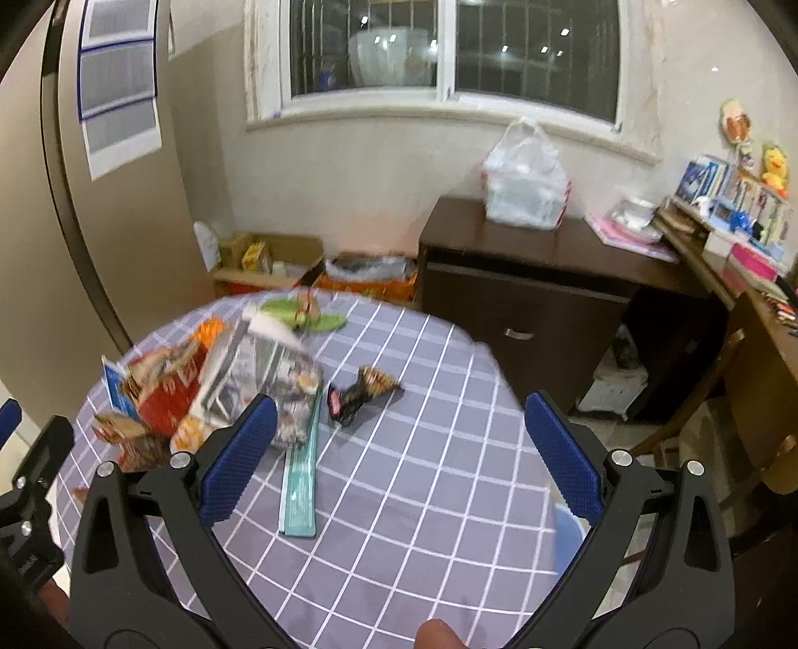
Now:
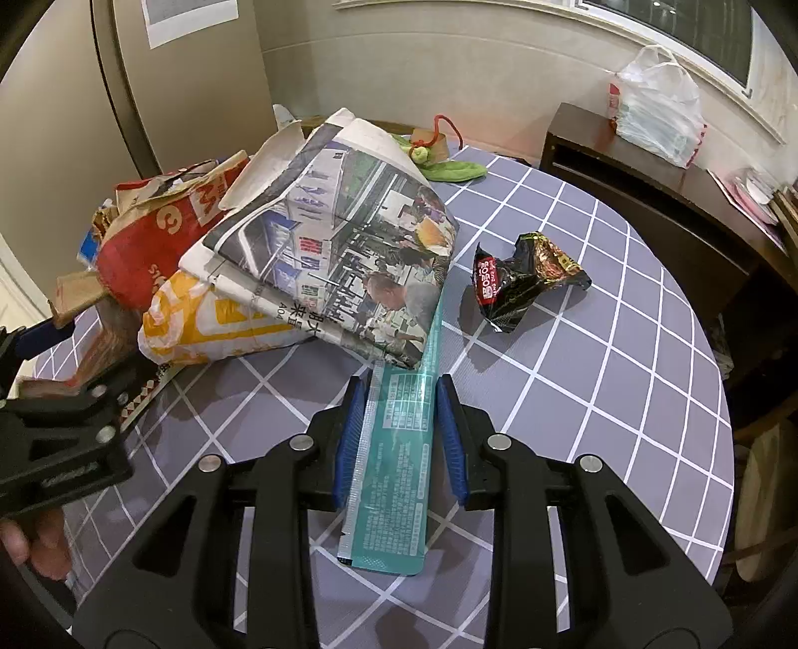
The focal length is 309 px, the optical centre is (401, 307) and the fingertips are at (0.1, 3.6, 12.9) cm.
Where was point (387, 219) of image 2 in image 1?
[282, 378]
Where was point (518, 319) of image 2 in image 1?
[352, 419]
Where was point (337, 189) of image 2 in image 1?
[255, 363]
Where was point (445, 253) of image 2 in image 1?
[313, 391]
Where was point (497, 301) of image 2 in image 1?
[340, 413]
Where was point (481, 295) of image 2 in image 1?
[331, 411]
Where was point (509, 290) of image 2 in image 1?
[347, 406]
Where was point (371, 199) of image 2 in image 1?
[272, 367]
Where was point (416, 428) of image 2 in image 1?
[308, 475]
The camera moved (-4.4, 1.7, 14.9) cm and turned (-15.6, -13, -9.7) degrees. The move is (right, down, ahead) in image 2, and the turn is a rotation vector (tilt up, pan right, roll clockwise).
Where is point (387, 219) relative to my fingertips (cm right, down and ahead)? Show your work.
Match in image 1: (282, 378)
Lens distortion: too large to triangulate
Depth ≈ 14.4 cm
Right of the camera = (x - centre x) × depth / focal length = (387 - 401) × 14.4 / 309 = -0.7 cm
Down from the camera = (y - centre y) × depth / focal length = (219 - 307) × 14.4 / 309 = -4.1 cm
Offset = (right, down, depth) - fingertips = (-0.7, -4.1, 14.4) - (0.1, 3.6, 12.9) = (-0.8, -7.7, 1.5) cm
Between the fingers? no
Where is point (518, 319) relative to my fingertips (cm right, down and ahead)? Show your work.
Match in image 1: (352, 419)
Lens distortion: too large to triangulate
Depth ≈ 13.1 cm
Right of the camera ≈ 5.2 cm
Down from the camera ≈ 0.5 cm
Offset = (right, down, depth) - fingertips = (5.2, 0.5, 13.1) - (0.1, 3.6, 12.9) = (5.1, -3.1, 0.2) cm
Between the fingers? no
